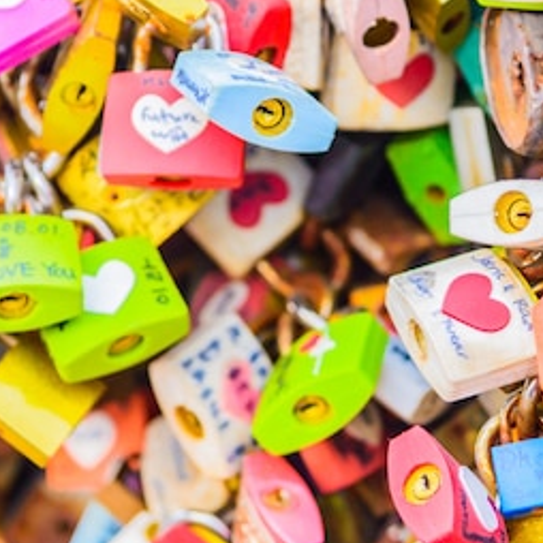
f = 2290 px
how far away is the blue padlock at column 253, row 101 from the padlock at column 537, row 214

About 3.2 inches

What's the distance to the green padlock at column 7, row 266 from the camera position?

About 25.2 inches

